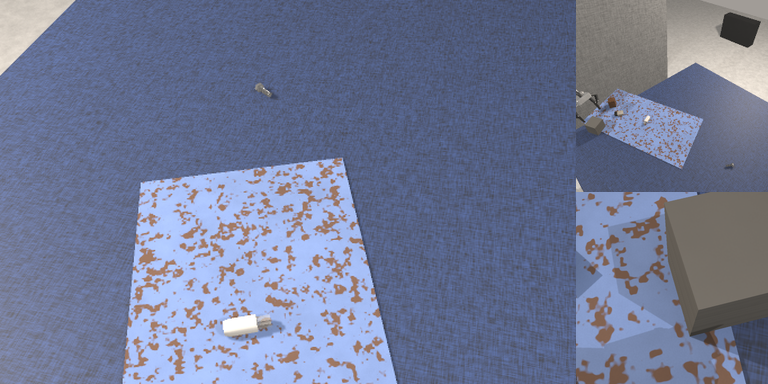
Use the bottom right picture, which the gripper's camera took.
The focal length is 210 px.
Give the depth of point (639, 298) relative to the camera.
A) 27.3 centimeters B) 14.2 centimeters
B
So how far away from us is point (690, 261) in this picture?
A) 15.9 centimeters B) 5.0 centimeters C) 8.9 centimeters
C
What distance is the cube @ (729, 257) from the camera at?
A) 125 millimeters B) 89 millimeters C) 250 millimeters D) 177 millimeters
B
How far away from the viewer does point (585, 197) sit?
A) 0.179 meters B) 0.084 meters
A
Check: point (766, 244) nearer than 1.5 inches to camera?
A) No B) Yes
A
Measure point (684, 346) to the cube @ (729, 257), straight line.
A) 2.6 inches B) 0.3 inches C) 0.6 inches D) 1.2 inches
A
